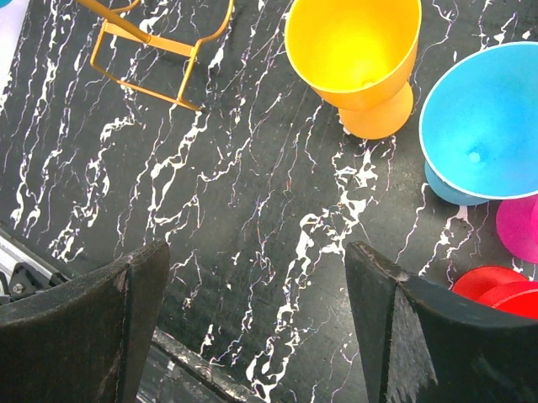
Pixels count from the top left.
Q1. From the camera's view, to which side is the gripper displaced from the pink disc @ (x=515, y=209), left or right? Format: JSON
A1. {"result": "left"}

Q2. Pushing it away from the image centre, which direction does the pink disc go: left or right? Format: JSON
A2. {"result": "right"}

